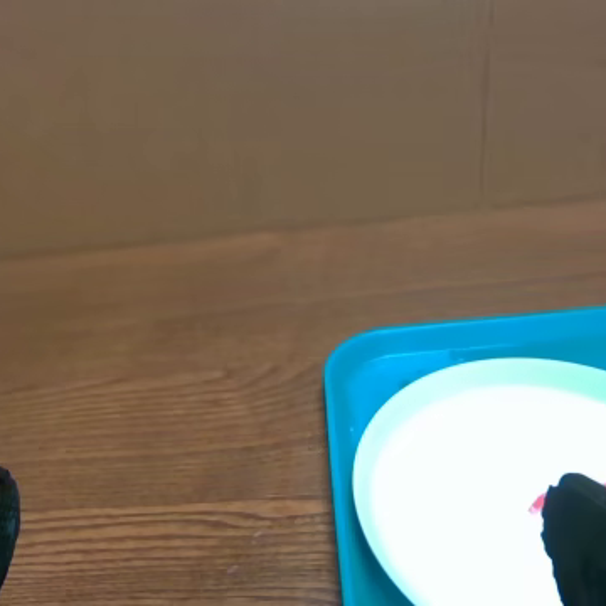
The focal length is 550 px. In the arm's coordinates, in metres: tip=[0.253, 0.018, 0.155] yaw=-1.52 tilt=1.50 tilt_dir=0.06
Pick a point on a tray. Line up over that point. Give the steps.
Tray: pixel (418, 344)
Spot straight below the gripper: below the picture
Gap right in the picture ≈ 0.079 m
Gap up in the picture ≈ 0.255 m
Picture right, in the arm's axes = (cos(yaw), sin(yaw)) = (cos(-1.52), sin(-1.52)) = (0.051, -0.999)
Picture up, in the arm's axes = (-sin(yaw), cos(yaw)) = (0.999, 0.051)
Move = gap right · picture right + gap up · picture up = 0.079 · (0.051, -0.999) + 0.255 · (0.999, 0.051) = (0.259, -0.066) m
Goal = tip + move = (0.253, 0.018) + (0.259, -0.066) = (0.512, -0.048) m
Length of the move = √(0.259² + (-0.066)²) = 0.267 m
Lined up to begin with (within 0.02 m)? 0.267 ≥ 0.02, so no
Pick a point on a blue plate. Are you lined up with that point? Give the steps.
Blue plate: pixel (502, 446)
Spot straight below the gripper: below the picture
Gap right in the picture ≈ 0.105 m
Gap up in the picture ≈ 0.157 m
Picture right, in the arm's axes = (cos(yaw), sin(yaw)) = (cos(-1.52), sin(-1.52)) = (0.051, -0.999)
Picture up, in the arm's axes = (-sin(yaw), cos(yaw)) = (0.999, 0.051)
Move = gap right · picture right + gap up · picture up = 0.105 · (0.051, -0.999) + 0.157 · (0.999, 0.051) = (0.162, -0.097) m
Goal = tip + move = (0.253, 0.018) + (0.162, -0.097) = (0.415, -0.079) m
Length of the move = √(0.162² + (-0.097)²) = 0.189 m
Lined up (within 0.02 m)? 0.189 ≥ 0.02, so no
